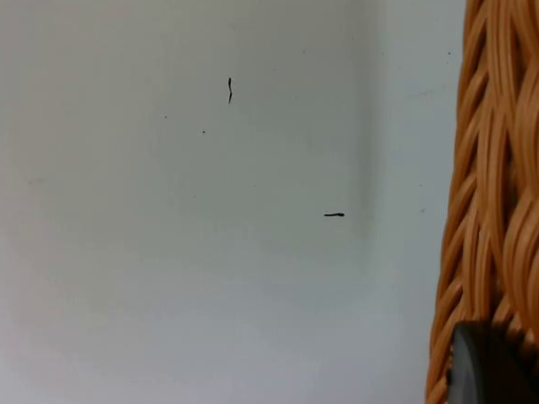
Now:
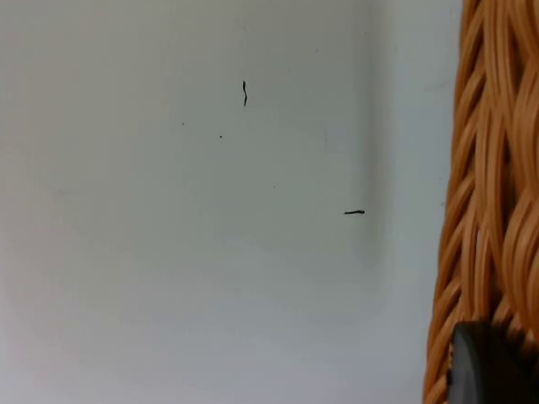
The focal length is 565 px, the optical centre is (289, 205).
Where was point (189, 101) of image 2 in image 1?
[175, 97]
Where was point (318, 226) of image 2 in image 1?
[302, 228]
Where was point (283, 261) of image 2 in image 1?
[265, 262]
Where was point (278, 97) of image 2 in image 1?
[265, 97]
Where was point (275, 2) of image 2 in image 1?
[264, 0]
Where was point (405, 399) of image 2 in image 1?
out of view
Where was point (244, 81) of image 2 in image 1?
[230, 78]
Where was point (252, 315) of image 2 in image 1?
[233, 317]
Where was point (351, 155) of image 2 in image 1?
[337, 158]
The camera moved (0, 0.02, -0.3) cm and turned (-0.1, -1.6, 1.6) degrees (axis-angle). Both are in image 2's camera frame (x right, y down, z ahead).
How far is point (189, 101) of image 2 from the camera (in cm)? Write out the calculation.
Match in image 1: (175, 97)
Lens distortion: small
Without the rotation = (175, 97) rotated by (0.1, 1.6, -1.6) degrees = (188, 100)
Parallax in x = 188 − 189 = -1 px, too small to triangulate
Estimated depth ≈ 30.2 cm
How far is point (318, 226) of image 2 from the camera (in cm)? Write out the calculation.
Match in image 1: (302, 228)
Lens distortion: small
Without the rotation = (302, 228) rotated by (0.1, 1.6, -1.6) degrees = (318, 226)
Parallax in x = 318 − 318 = 0 px, too small to triangulate
Estimated depth ≈ 34.5 cm
